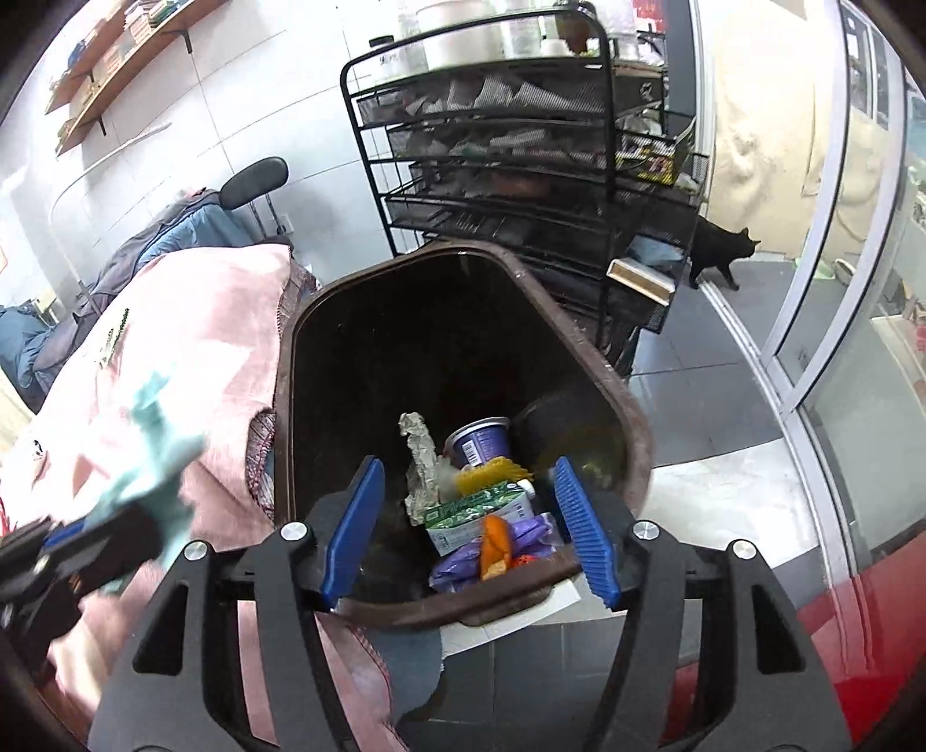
- If only the right half of the picture were kept, would the black cat located at (x=728, y=244) be cropped out?
- no
- Pushing the black cat located at (x=728, y=244) rightward: does that bring it nearer the image centre?
- no
- Suppose the image is mirrored top-to-bottom; is the black cat located at (x=728, y=244) then positioned lower in it than the purple cup located at (x=477, y=442)?
- yes
